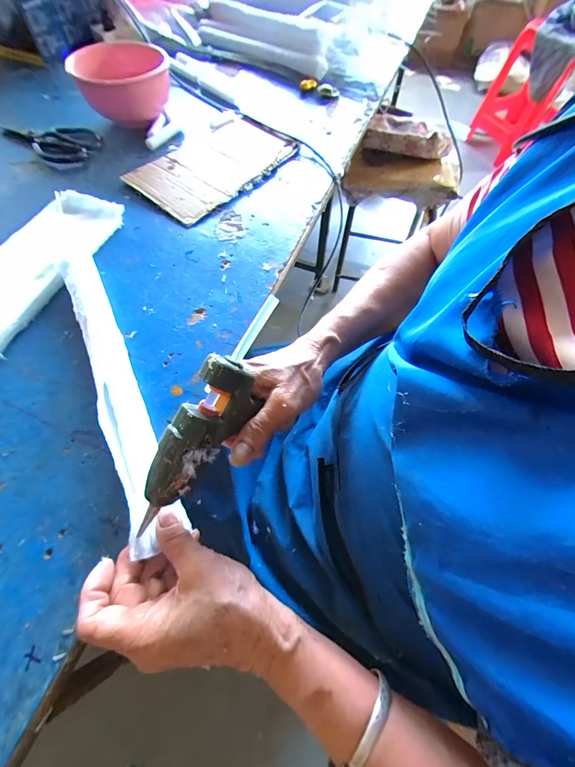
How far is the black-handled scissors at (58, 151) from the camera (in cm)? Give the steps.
Edge pixels: (5, 137), (100, 137)
True span across the view ≈ 15.7 cm
Span in pixels = 100 − 5 = 95 px
Focal length ≈ 320 px
Distance = focal length × true span ÷ span in pixels = 320 × 15.7 ÷ 95 = 52.9 cm
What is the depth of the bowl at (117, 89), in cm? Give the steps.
Edge pixels: (65, 69), (168, 69)
True span across the view ≈ 17.0 cm
Span in pixels = 168 − 65 = 103 px
Distance = focal length × true span ÷ span in pixels = 320 × 17.0 ÷ 103 = 52.8 cm
